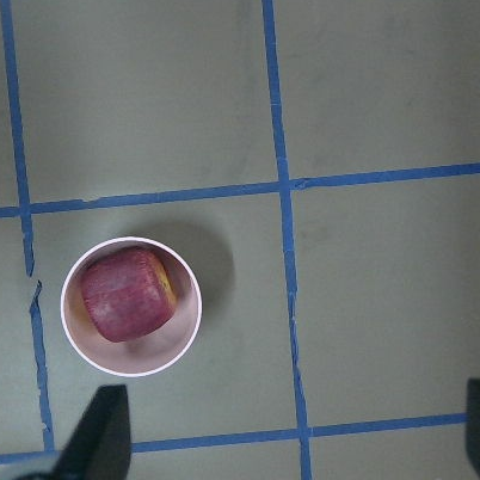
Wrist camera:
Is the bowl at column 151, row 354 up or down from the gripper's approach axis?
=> In the tool frame, the vertical direction toward the bowl at column 151, row 354 is down.
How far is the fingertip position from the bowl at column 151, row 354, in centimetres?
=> The gap is 36.1 centimetres.
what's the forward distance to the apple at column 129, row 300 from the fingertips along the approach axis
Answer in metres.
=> Approximately 0.303 metres.
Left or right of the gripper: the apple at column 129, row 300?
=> The apple at column 129, row 300? left.
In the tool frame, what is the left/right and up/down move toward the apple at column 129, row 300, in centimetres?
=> You'd move 11.9 centimetres to the left and 6.3 centimetres down.
